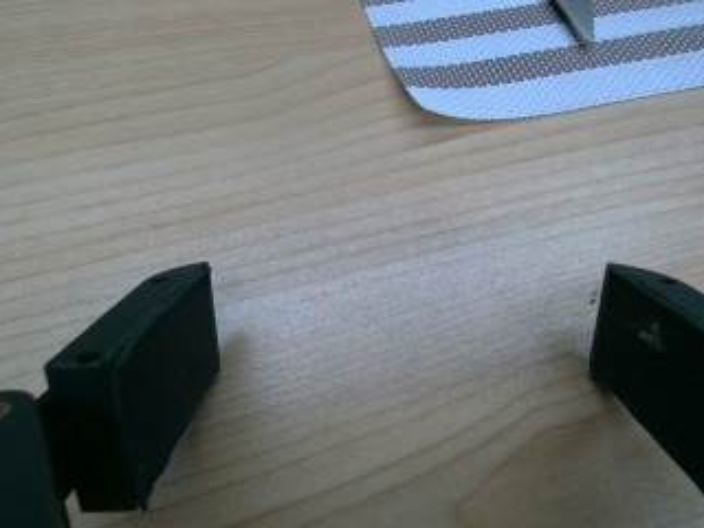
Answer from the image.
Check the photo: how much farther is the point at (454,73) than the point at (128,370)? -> Approximately 3.1 inches.
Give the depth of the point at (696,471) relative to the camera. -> That's 2.6 inches.
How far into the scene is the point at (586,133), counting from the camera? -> The camera is 5.2 inches from the point at (586,133).
